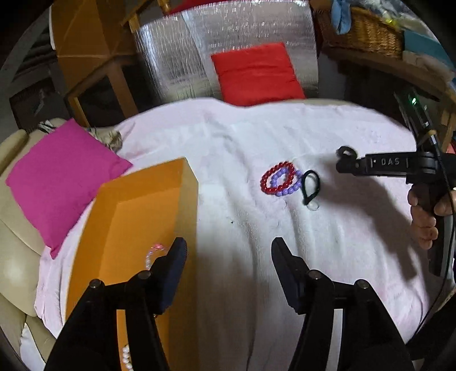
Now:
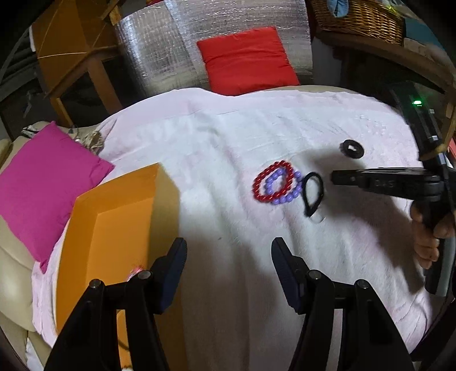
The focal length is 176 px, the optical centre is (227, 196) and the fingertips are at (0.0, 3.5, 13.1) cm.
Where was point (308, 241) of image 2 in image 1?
[306, 222]
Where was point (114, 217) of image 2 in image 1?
[134, 206]
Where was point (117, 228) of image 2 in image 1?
[137, 215]
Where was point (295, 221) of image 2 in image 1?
[295, 208]
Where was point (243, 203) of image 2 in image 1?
[252, 194]
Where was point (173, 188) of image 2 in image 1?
[195, 180]
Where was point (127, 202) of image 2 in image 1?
[149, 192]
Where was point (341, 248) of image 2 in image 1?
[335, 230]
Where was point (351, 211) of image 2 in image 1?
[345, 202]
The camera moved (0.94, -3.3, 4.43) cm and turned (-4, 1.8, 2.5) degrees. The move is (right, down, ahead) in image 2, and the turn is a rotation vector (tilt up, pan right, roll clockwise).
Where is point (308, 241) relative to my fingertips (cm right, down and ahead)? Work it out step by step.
Match in image 1: (306, 222)
Lens distortion: large, but it has little effect on this depth
Corrected for the turn = (306, 222) rotated by (4, -1.8, -2.5) degrees = (300, 206)
Parallax in y = 206 - 241 = -35 px
Pixels from centre = 206 - 196 = 10 px
Depth = (focal length * move down - pixels from centre * move ahead) / parallax = (176 * (-3.3) - 10 * 4.43) / (-35) = (-580.8 - 44.3) / (-35) = -625.1 / (-35) = 17.9 cm
Right of the camera ≈ 9.2 cm
Down from the camera ≈ 5.1 cm
Offset = (right, down, depth) - fingertips = (9.2, 5.1, 17.9) - (0.0, 3.5, 13.1) = (9.2, 1.6, 4.8) cm
Between the fingers? no
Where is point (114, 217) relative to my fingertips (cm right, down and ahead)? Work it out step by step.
Match in image 1: (134, 206)
Lens distortion: too large to triangulate
Depth ≈ 25.9 cm
Right of the camera ≈ -19.8 cm
Down from the camera ≈ 3.8 cm
Offset = (right, down, depth) - fingertips = (-19.8, 3.8, 25.9) - (0.0, 3.5, 13.1) = (-19.8, 0.3, 12.8) cm
Between the fingers? no
